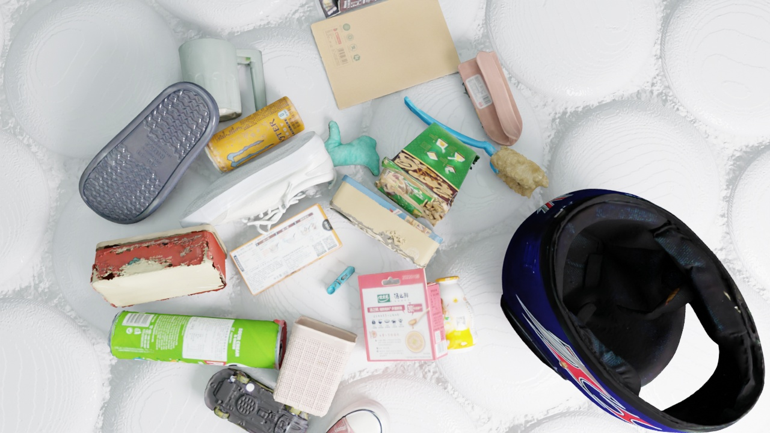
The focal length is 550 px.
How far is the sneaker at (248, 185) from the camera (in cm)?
81.3
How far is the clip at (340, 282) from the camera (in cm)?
83.0
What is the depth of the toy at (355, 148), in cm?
84.6
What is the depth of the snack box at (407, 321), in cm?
78.9
